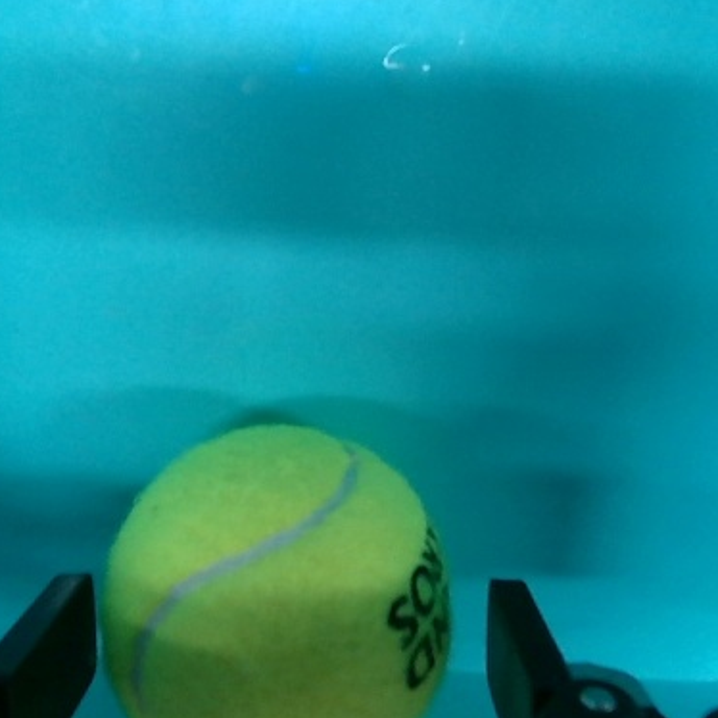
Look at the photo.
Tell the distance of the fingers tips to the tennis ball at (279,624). 1.5 in
